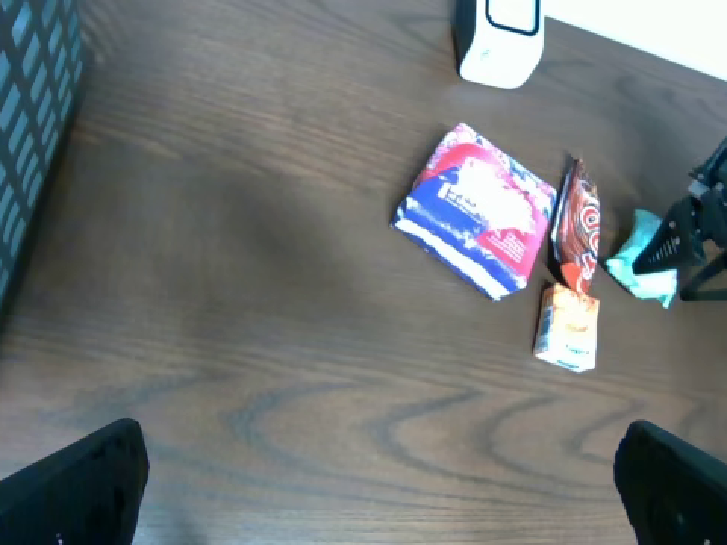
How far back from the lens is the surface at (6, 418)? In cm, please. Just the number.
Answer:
33.3
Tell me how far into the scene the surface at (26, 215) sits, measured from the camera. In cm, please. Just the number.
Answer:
33.3
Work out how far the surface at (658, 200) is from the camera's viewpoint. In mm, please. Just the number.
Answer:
609
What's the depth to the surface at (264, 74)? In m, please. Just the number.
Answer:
0.492
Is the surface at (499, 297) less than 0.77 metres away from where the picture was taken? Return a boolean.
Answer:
True
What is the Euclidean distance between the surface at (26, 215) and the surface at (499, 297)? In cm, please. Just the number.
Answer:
39.1
